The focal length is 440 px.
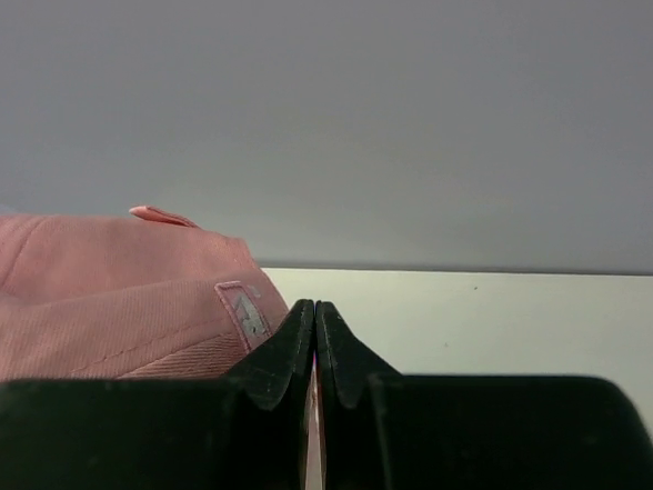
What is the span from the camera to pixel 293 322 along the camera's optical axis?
0.117 metres

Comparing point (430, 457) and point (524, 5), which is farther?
point (524, 5)

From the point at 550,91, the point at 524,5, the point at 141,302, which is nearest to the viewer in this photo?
the point at 141,302

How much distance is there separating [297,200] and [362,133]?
146 millimetres

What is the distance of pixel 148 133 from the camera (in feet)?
1.425

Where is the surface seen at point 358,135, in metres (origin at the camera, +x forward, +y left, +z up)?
(0.361, -0.026, 0.090)

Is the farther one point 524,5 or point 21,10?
point 21,10

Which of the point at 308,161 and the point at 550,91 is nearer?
the point at 550,91

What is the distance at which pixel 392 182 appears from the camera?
410mm

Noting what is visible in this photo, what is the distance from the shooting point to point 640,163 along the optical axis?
1.029 ft

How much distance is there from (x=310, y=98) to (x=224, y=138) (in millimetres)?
113

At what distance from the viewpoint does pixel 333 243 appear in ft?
1.842

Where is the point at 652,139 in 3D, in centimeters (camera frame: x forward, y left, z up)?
(29.2, -21.5, 7.0)

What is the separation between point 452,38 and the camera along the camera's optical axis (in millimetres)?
260

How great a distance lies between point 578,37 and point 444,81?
0.078 meters

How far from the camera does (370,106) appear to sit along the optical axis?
12.92 inches

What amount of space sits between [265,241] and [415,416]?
584mm

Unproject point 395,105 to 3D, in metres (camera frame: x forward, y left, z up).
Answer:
(0.321, -0.051, 0.102)

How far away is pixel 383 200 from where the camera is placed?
44.2 cm

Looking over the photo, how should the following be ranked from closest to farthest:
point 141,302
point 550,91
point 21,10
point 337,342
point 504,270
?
1. point 337,342
2. point 141,302
3. point 550,91
4. point 21,10
5. point 504,270

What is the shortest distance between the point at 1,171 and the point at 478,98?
65.4cm

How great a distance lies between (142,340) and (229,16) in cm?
23.8

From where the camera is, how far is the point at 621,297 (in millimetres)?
438
